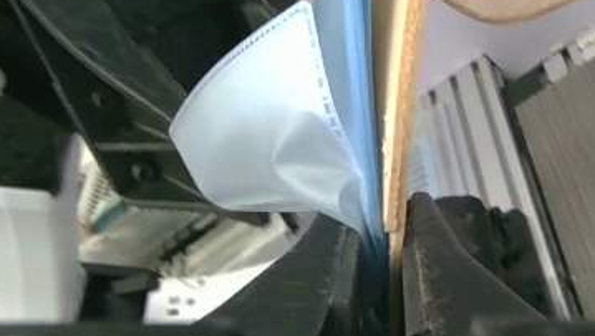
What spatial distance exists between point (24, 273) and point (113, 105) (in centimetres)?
22.7

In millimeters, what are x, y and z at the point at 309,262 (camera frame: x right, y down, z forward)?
(2, 13, 103)

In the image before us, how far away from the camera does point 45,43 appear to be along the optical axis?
23.8 cm

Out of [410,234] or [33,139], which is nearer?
[410,234]

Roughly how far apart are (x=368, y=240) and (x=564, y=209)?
0.516 m

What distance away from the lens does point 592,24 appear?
70.0 centimetres

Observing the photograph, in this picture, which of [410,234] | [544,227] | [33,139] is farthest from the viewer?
[544,227]

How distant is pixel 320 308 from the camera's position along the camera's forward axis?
0.281 ft

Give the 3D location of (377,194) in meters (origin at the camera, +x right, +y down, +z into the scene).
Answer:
(0.014, 0.004, 0.120)

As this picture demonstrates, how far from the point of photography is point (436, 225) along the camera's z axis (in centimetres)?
11.7

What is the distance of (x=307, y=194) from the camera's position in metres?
0.138

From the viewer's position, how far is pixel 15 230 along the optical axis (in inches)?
16.03

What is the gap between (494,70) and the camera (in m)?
0.753

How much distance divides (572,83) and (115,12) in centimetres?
52.4

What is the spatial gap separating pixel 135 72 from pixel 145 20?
2.2 cm

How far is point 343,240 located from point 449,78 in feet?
2.306

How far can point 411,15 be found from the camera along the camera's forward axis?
11.6cm

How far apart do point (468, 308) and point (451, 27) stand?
69.1 cm

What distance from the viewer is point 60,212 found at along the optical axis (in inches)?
16.34

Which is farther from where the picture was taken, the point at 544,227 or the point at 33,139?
the point at 544,227

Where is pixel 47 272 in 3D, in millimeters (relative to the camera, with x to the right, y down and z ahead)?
(-142, 59, 441)

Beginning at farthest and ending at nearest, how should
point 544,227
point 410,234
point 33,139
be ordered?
point 544,227, point 33,139, point 410,234
